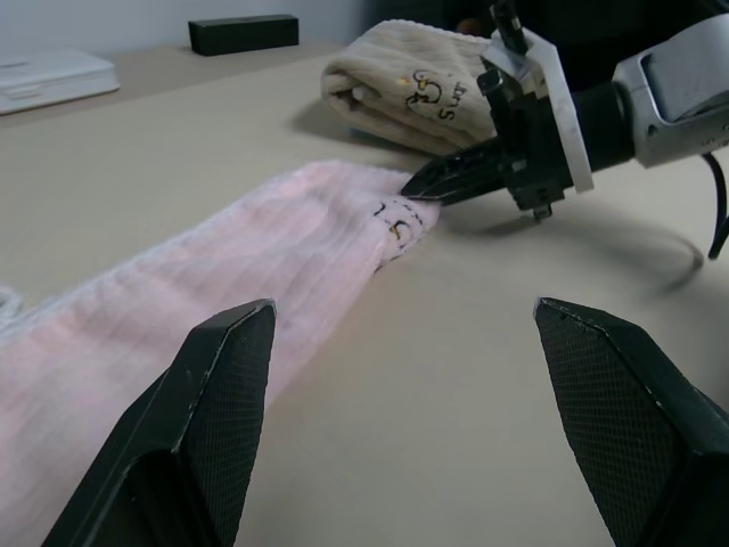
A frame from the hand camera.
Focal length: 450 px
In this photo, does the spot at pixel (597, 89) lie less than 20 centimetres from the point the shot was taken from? no
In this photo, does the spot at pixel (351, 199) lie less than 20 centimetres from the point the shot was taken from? no
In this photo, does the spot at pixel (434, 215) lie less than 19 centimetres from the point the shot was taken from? no
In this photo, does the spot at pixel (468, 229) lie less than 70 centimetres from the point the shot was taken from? yes
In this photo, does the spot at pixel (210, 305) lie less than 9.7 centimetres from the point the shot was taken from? no
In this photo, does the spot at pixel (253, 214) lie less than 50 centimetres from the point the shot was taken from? yes
